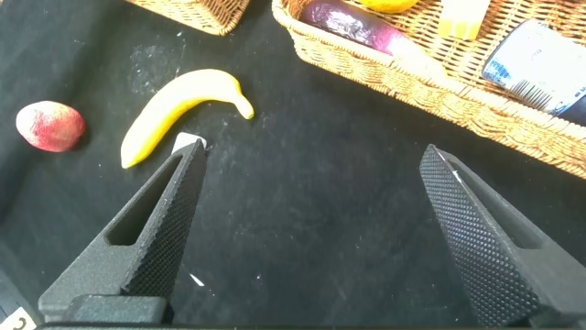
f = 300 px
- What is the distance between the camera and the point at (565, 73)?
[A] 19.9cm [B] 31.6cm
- A
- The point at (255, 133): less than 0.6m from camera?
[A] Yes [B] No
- A
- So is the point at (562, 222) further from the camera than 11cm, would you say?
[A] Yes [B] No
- A
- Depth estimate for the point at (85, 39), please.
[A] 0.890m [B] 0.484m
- B
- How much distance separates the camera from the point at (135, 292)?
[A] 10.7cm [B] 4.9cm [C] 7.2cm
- C
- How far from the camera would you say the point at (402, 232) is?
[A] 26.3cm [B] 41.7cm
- A
